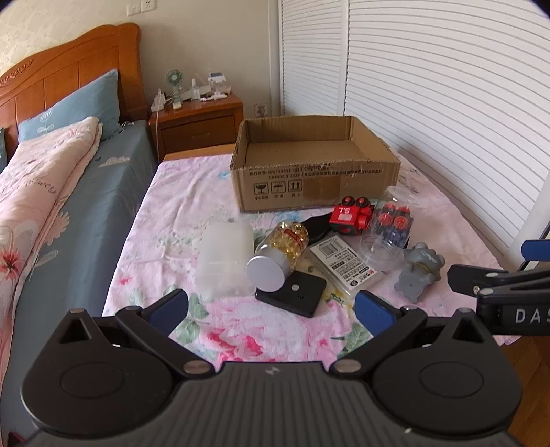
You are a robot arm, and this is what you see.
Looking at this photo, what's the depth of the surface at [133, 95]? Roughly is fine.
107 cm
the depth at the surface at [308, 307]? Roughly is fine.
25 cm
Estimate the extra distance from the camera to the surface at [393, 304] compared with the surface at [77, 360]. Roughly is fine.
20 cm
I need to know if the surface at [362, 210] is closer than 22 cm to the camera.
Nope
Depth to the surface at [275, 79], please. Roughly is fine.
144 cm
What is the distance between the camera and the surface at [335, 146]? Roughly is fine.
52 cm
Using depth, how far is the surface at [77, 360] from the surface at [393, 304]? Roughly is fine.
28 cm
